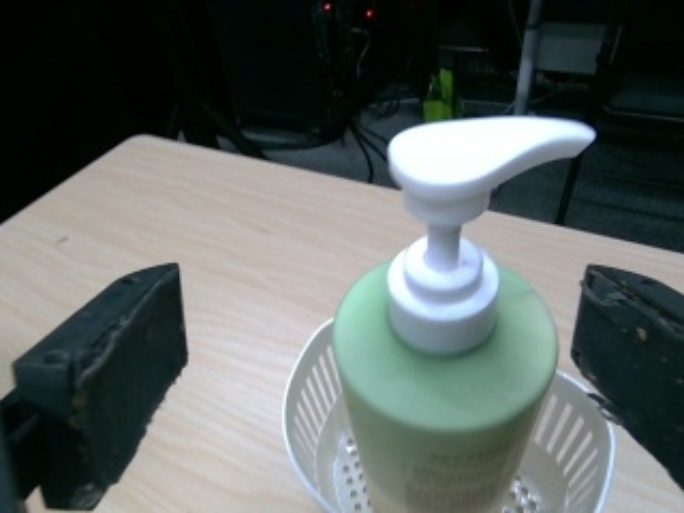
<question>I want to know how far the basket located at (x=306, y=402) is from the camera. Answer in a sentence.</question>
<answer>The distance from the camera to the basket located at (x=306, y=402) comes out to 0.9 ft.</answer>
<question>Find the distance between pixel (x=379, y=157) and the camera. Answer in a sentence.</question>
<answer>Pixel (x=379, y=157) has a depth from the camera of 5.6 ft.</answer>
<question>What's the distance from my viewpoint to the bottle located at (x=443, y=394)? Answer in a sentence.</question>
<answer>The distance between the lens and the bottle located at (x=443, y=394) is 0.5 ft.</answer>
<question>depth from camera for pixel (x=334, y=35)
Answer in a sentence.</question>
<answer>The distance from the camera to pixel (x=334, y=35) is 6.0 ft.</answer>
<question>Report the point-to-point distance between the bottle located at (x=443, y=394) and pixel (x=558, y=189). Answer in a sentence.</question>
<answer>distance from the bottle located at (x=443, y=394) to pixel (x=558, y=189) is roughly 4.9 ft</answer>
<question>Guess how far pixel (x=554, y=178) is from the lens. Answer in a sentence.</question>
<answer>Pixel (x=554, y=178) appears at a camera distance of 4.9 ft.</answer>
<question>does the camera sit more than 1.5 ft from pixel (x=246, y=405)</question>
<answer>Nope.</answer>
